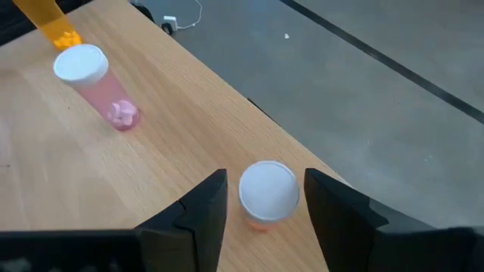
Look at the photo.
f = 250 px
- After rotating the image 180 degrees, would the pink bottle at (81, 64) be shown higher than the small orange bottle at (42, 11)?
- yes
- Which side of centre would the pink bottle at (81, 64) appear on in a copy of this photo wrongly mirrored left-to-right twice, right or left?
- left
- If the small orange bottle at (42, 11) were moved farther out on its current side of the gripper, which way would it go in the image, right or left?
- left
